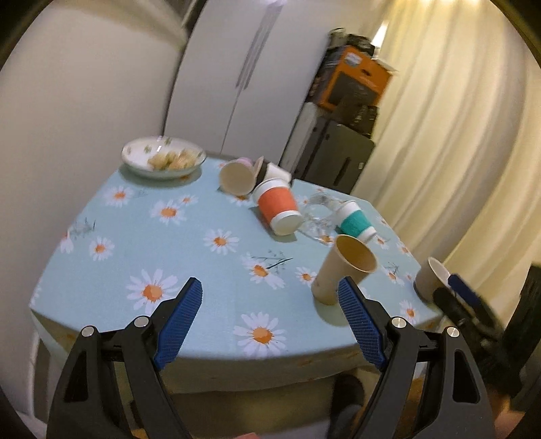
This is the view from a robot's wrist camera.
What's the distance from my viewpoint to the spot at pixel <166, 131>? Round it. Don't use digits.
one hundred thirty-nine centimetres
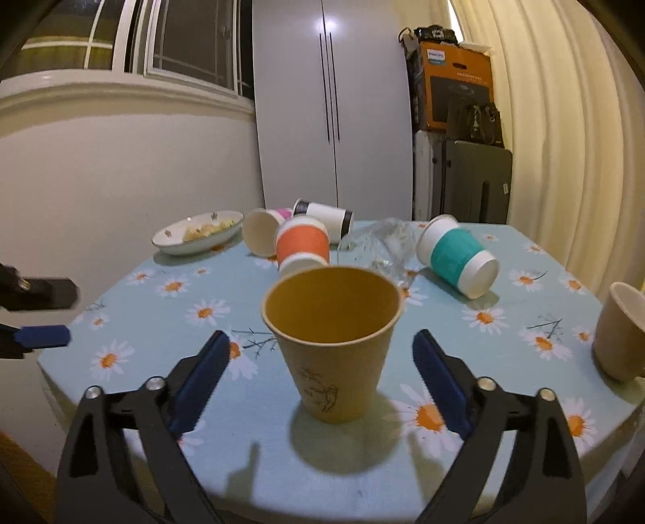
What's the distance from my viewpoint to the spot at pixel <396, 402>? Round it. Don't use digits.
fifteen centimetres
